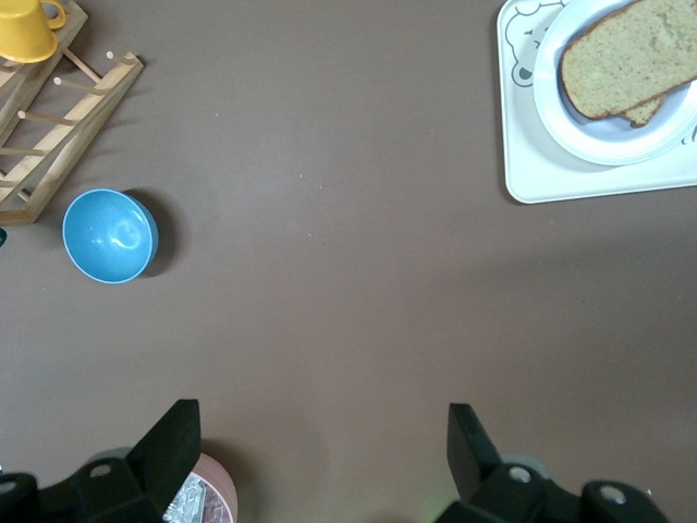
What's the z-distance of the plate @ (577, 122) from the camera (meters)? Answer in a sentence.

The plate @ (577, 122) sits 0.562 m from the camera.

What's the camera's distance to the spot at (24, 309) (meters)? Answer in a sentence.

The spot at (24, 309) is at a depth of 0.685 m.

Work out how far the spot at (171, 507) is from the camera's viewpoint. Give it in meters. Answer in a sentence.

The spot at (171, 507) appears at a camera distance of 0.670 m.

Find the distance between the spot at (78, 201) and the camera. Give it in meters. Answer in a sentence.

The camera sees the spot at (78, 201) at a depth of 0.591 m.

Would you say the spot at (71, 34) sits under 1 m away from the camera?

Yes

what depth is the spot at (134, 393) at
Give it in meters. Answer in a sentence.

The z-distance from the camera to the spot at (134, 393) is 0.696 m.

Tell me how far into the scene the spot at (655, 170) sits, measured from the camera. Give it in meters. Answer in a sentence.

The spot at (655, 170) has a depth from the camera of 0.565 m.

